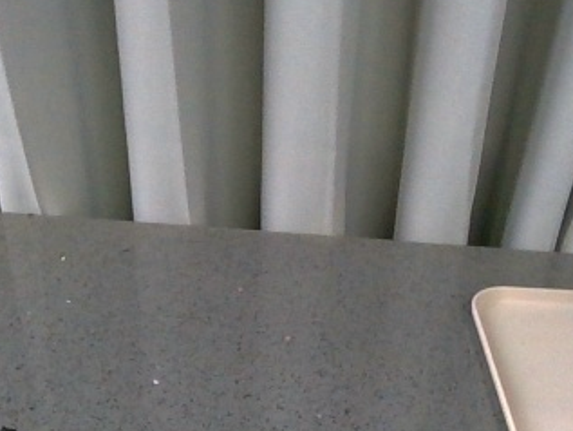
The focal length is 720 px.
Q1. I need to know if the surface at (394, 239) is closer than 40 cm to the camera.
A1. No.

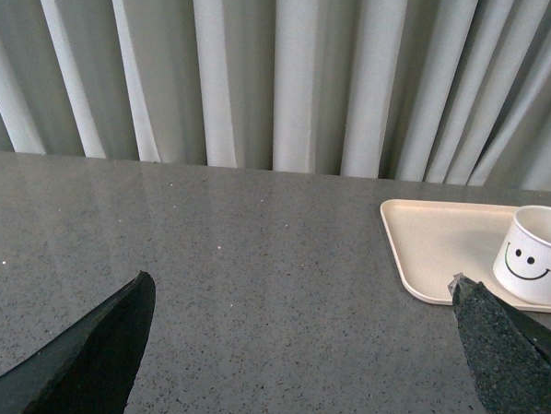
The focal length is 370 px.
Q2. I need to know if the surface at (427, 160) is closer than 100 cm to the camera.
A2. Yes.

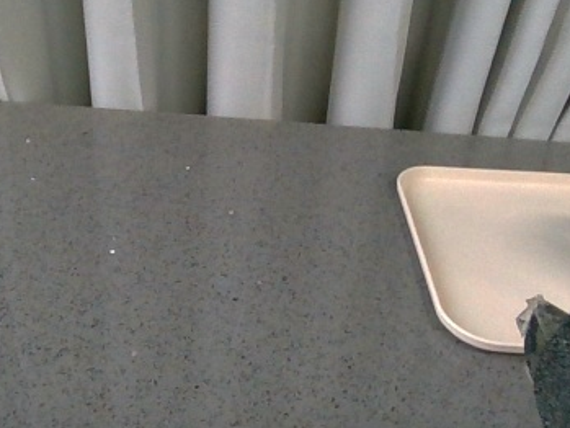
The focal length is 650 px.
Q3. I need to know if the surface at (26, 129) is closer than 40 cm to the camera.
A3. No.

